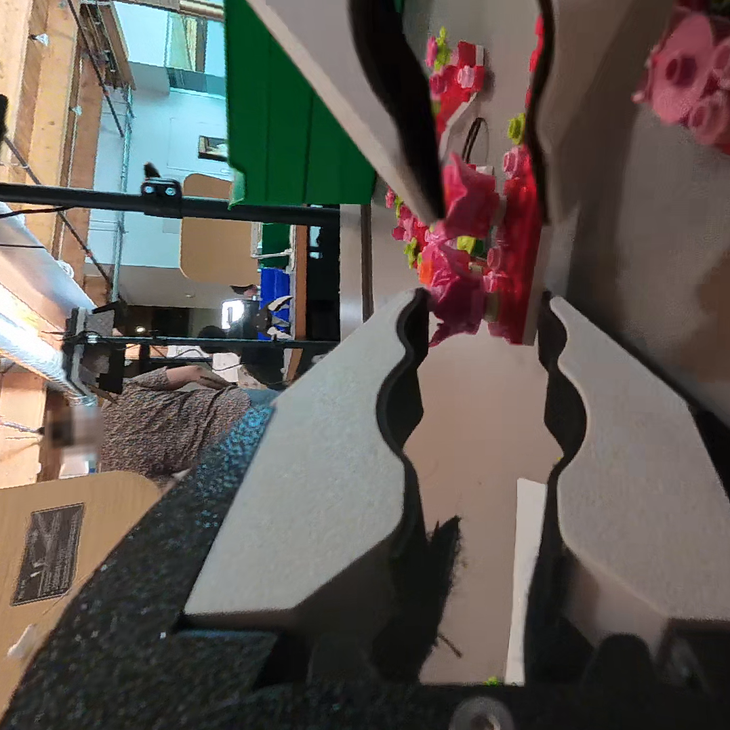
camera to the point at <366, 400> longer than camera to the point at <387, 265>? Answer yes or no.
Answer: No
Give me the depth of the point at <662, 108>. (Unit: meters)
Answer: Around 0.085m
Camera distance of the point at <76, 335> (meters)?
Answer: Around 1.621m
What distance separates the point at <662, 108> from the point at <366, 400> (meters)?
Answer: Around 0.072m
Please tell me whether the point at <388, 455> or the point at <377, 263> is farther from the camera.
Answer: The point at <377, 263>
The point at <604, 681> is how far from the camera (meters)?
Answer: Around 0.053m
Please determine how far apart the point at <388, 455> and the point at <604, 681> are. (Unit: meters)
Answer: Around 0.043m
